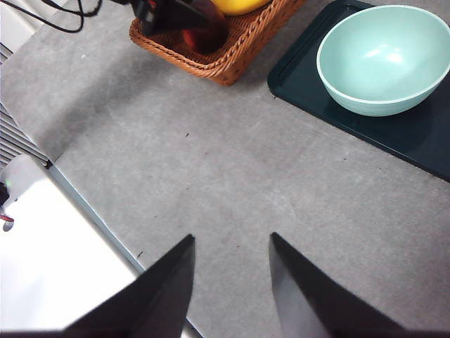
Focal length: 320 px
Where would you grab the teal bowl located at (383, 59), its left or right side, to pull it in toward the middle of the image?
left
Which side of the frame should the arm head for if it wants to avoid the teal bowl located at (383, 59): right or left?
left
